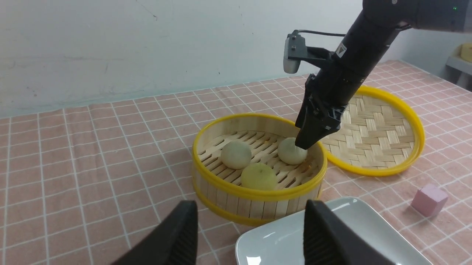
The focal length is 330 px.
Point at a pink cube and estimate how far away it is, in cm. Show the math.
Pixel: (430, 199)
Endpoints: (421, 213), (437, 187)
Size in pixels = √((437 - 421)² + (213 - 187)²) = 31 px
Real size ≈ 4.8 cm
Depth = focal length × real size / size in pixels = 330 × 4.8 / 31 = 51.1 cm
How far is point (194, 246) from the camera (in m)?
0.11
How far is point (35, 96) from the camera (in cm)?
69.6
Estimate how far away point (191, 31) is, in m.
0.77
